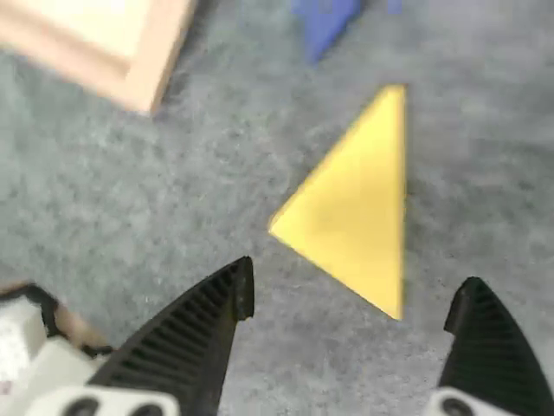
Work out how far the spot at pixel (414, 382) is from the camera's viewpoint. Report lengths in centimeters. Return JSON.
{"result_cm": 20.4}
Give me the direct distance from the spot at pixel (48, 189) to the spot at pixel (454, 122). Report lengths in centimeters. Return JSON.
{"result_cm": 16.2}
Given the spot at pixel (48, 189) and the spot at pixel (454, 122), return the one farther from the camera. Return JSON.
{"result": "spot at pixel (48, 189)"}
Find the real distance, not the image one, between the spot at pixel (423, 170) and the spot at pixel (414, 382). Report lengths in centimeters. Return JSON.
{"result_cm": 11.9}
What depth does the camera see the spot at pixel (311, 14) at in centimeters? Return JSON.
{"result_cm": 12.9}
